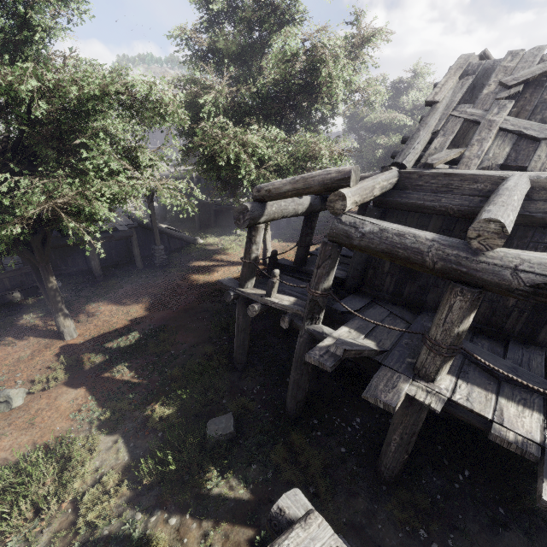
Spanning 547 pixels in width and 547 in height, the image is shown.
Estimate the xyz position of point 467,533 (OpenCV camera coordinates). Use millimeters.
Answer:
(3249, 4368, 4590)

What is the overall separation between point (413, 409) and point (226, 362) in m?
5.66

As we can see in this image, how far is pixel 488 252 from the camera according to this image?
355 centimetres

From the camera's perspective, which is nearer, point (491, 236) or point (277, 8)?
point (491, 236)

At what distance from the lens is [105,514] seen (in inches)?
204

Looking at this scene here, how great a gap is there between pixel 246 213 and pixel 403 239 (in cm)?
340

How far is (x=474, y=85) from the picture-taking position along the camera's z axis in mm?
7199

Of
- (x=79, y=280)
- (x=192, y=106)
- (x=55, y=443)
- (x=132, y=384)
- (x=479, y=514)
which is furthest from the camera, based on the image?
(x=79, y=280)

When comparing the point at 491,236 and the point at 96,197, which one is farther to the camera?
the point at 96,197

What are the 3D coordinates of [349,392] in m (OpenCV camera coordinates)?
(2.08, 3.24, 7.43)

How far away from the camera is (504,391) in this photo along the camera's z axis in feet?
13.8

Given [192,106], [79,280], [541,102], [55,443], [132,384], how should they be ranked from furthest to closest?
[79,280], [192,106], [132,384], [55,443], [541,102]

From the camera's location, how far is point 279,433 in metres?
6.50

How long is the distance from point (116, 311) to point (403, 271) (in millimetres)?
11745

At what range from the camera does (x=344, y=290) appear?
748 centimetres

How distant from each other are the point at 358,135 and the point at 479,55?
779 inches

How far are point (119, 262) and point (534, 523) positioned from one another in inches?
796

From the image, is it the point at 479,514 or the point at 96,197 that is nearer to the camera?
the point at 479,514

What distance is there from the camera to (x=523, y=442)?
3523mm

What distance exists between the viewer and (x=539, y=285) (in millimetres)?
3176

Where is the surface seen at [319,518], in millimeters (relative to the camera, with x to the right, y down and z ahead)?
(437, 2341, 2615)

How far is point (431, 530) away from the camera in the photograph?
4.49 m

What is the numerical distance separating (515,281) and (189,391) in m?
7.16
